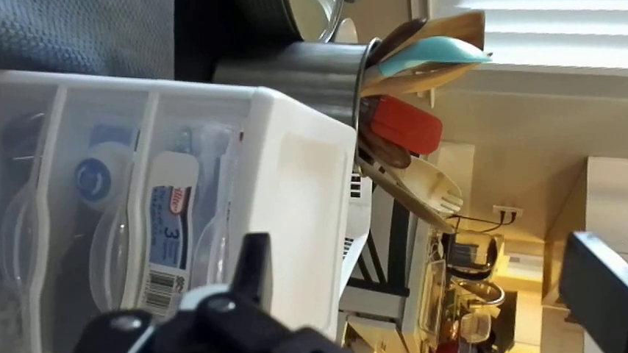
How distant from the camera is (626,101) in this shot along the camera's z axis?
4.321 feet

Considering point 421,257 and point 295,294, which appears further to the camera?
point 421,257

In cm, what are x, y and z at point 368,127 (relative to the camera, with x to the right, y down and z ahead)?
(5.7, -5.0, 56.2)

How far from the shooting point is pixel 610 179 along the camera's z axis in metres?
1.532

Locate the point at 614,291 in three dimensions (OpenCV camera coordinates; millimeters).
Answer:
(73, 28, 130)

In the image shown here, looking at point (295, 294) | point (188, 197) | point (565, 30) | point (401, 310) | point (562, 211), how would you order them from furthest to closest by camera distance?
point (562, 211)
point (401, 310)
point (565, 30)
point (295, 294)
point (188, 197)

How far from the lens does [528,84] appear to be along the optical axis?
1357 mm

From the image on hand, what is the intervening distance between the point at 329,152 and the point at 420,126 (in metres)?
0.254

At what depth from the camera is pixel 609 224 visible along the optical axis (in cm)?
150.3

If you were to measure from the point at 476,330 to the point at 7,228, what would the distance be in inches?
100.95

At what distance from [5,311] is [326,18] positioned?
44.5 cm

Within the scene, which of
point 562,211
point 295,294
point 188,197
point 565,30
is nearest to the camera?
point 188,197

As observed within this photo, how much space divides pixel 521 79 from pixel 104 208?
4.166 ft

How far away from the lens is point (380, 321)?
1430mm

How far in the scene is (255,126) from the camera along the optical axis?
244mm

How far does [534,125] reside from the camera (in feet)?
4.915

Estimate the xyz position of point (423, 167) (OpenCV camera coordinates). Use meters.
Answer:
(0.120, -0.010, 0.591)

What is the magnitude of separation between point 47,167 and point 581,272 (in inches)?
9.57

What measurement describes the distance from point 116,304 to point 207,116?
10.1 cm

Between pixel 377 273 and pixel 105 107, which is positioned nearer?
pixel 105 107

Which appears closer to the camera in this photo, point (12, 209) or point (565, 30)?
point (12, 209)

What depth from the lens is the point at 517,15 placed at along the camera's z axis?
1.202 m

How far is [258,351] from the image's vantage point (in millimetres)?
93
